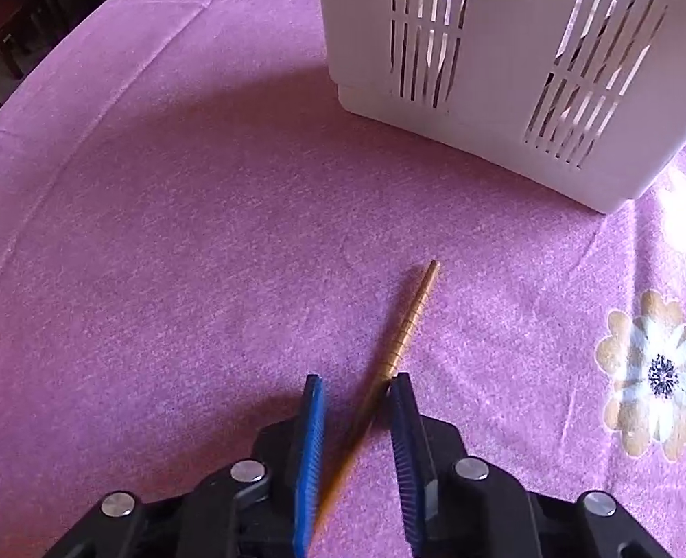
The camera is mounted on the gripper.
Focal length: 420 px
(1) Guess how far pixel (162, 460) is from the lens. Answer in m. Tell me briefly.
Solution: Looks like 0.122 m.
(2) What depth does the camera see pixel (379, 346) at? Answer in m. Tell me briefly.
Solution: Looks like 0.134 m.
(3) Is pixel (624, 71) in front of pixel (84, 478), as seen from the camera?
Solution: yes
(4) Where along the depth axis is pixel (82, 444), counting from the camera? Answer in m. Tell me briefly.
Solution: About 0.125 m.
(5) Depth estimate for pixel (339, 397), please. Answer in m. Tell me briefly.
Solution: About 0.129 m from the camera.
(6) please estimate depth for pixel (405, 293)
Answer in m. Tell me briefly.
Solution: That's 0.141 m.
